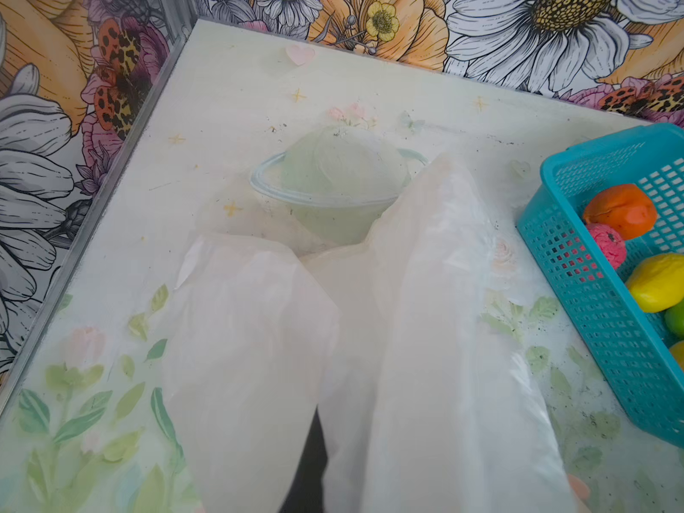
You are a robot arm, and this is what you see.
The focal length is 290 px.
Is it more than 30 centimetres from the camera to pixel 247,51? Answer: Yes.
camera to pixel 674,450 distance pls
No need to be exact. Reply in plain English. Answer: 36 centimetres or so.
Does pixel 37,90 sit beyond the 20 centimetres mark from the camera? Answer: Yes.
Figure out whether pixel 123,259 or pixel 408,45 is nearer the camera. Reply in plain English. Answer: Closer: pixel 123,259
